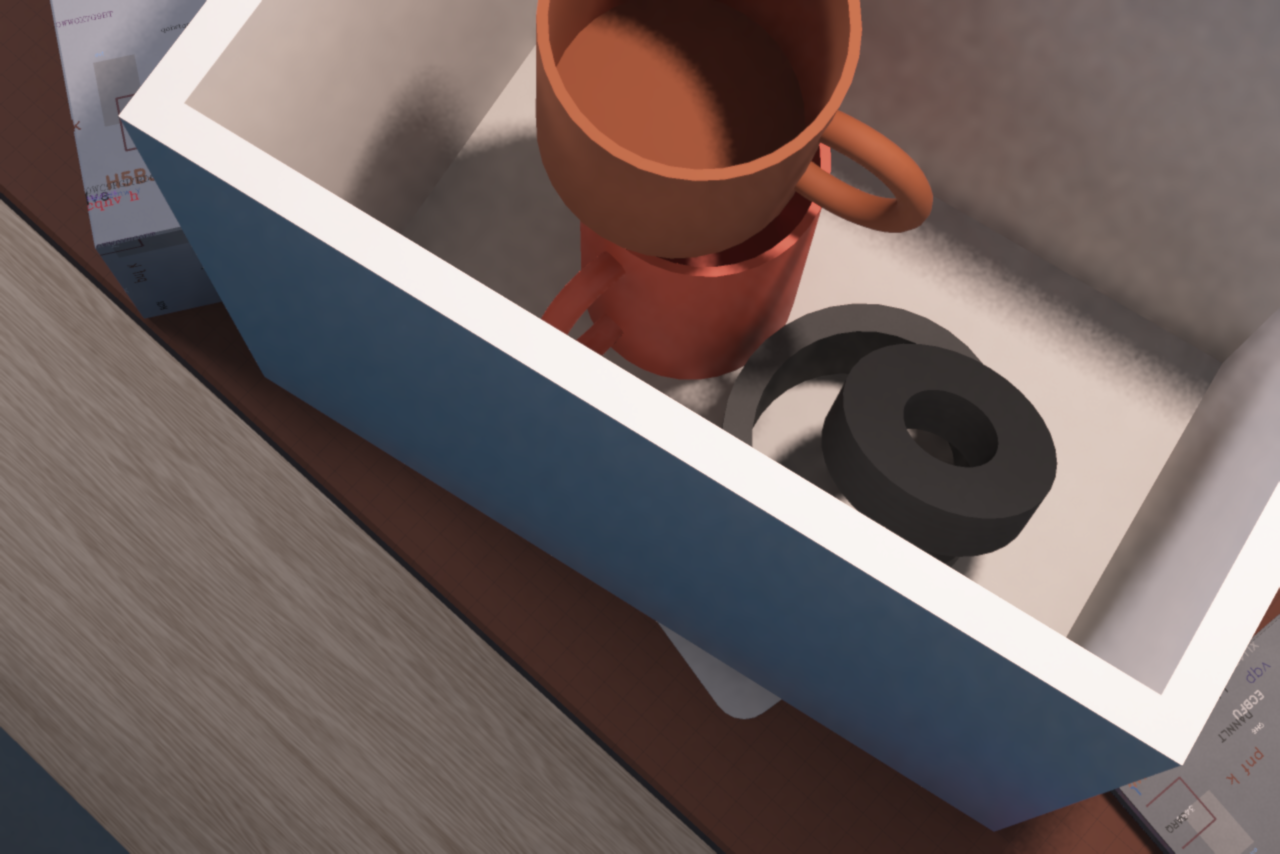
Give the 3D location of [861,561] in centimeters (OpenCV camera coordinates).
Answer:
(5.2, 3.2, 45.7)

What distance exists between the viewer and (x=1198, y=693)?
0.450 meters

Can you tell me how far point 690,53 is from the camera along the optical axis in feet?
1.964

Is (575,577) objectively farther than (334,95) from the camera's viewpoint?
Yes

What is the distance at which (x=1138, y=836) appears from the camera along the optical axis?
2.158 feet

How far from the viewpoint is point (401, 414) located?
611mm

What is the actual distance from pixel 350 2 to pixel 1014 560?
0.301m

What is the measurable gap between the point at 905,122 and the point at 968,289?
68 millimetres

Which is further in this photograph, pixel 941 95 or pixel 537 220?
pixel 537 220

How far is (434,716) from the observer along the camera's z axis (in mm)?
1479

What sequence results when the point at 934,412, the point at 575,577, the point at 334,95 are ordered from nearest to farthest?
the point at 334,95, the point at 934,412, the point at 575,577

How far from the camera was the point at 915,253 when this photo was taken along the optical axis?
2.329 ft

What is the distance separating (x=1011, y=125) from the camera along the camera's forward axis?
25.13 inches

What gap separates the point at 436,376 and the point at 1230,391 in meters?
0.270

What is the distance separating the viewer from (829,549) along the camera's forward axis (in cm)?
45.7

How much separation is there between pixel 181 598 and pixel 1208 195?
1059 millimetres

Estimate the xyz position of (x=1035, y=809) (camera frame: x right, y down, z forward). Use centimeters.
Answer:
(11.9, 11.5, 58.5)

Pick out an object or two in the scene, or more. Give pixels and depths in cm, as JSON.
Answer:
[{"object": "mug", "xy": [707, 117], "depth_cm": 59.6}]
